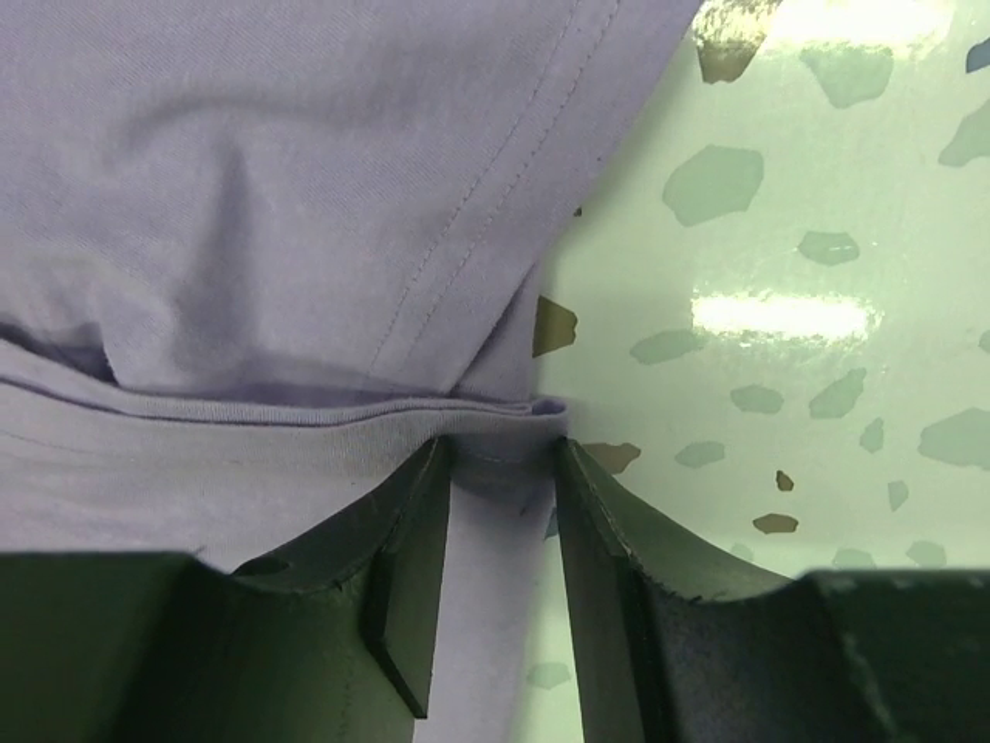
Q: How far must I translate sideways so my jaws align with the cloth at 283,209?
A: Roughly 0.046 m left.
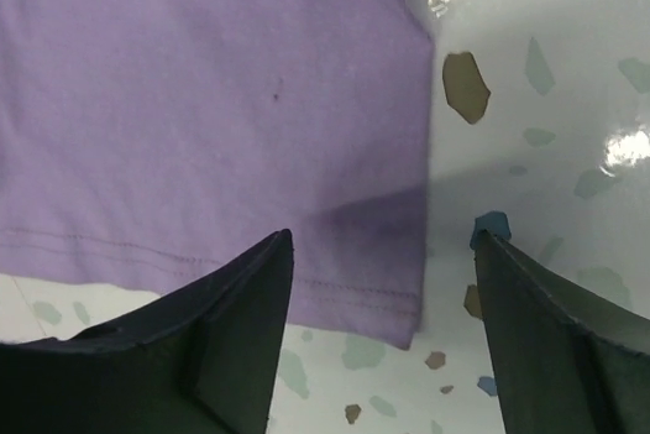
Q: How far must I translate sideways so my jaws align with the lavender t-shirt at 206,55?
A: Roughly 0.057 m left.
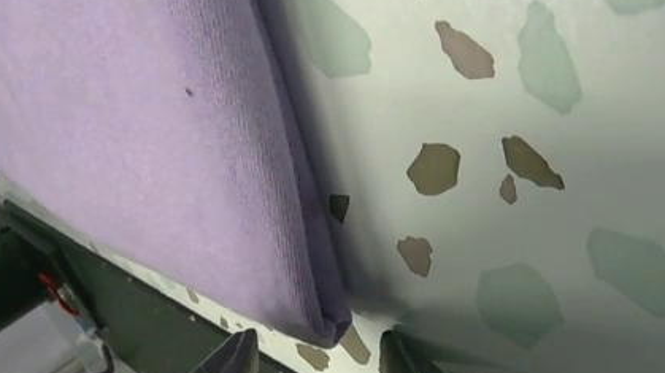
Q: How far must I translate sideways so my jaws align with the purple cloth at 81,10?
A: Roughly 0.050 m left.
